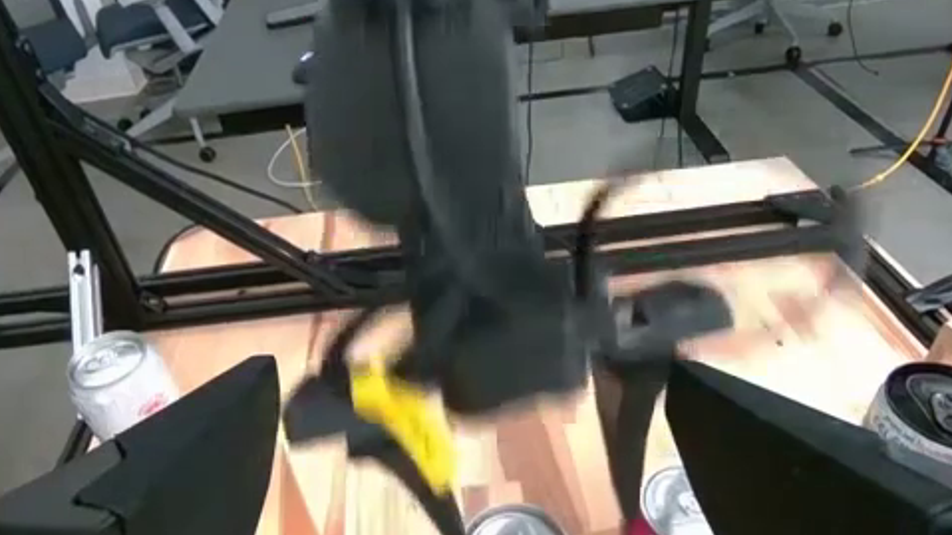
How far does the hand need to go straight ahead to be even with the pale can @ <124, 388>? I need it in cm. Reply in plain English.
The axial distance from the jaws to the pale can @ <124, 388> is 28.7 centimeters.
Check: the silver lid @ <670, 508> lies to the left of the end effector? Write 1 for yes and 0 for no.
0
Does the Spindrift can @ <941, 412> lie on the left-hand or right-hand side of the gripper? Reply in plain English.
Relative to my fingers, the Spindrift can @ <941, 412> is on my right.
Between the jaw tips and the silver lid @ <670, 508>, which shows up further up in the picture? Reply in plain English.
In the picture, the jaw tips appear further up.
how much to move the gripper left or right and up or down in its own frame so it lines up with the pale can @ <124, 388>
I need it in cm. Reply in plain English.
To center the pale can @ <124, 388> on the tool axis, the gripper moves 22.1 centimeters left and 17.4 centimeters down.
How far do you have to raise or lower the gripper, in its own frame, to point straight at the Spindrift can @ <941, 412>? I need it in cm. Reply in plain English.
In gripper coordinates, the vertical correction needed to align with the Spindrift can @ <941, 412> is 11.7 centimeters down.
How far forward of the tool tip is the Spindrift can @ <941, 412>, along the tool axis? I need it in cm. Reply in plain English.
To be level with the Spindrift can @ <941, 412>, the gripper must still advance 17.0 centimeters.
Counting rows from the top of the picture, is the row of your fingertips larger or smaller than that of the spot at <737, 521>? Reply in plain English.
The row number is smaller for the fingertips.
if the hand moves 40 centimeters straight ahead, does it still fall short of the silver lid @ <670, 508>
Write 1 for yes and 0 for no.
0
